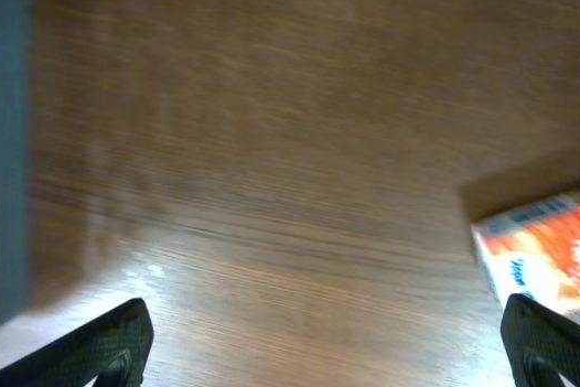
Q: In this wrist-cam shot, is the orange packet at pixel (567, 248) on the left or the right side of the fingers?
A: Right, as far as I can tell.
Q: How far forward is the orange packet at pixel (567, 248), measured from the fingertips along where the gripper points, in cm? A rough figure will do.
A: Close to 7 cm.
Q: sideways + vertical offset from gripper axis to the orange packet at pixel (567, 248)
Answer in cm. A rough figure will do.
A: Go 12 cm to the right and 3 cm down.
